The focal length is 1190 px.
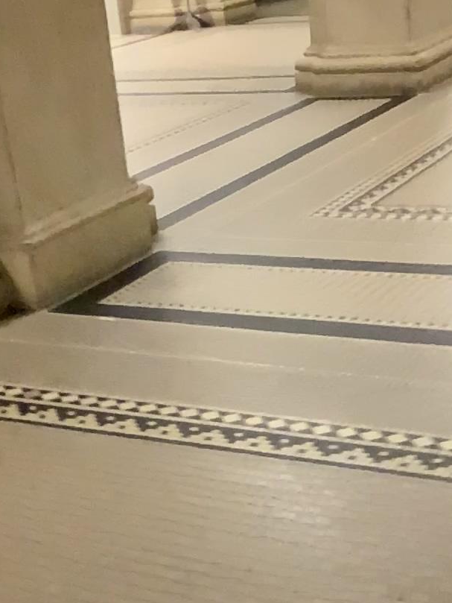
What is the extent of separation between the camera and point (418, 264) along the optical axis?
3.94 metres

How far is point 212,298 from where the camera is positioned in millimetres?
3826

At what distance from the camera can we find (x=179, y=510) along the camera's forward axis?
248 centimetres

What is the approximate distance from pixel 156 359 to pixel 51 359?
0.32 metres

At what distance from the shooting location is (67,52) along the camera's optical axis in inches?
157

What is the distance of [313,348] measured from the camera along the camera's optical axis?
329 centimetres

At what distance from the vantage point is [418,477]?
249 cm

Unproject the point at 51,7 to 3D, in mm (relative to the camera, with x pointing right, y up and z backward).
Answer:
(-558, 932, -3878)

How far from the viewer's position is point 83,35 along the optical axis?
4.08 metres

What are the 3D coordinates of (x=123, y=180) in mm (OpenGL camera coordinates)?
(-370, 433, -4342)

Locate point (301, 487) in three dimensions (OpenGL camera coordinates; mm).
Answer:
(162, -397, -2513)

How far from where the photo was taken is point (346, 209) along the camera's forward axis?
15.3 feet

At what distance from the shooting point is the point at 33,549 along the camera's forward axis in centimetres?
240
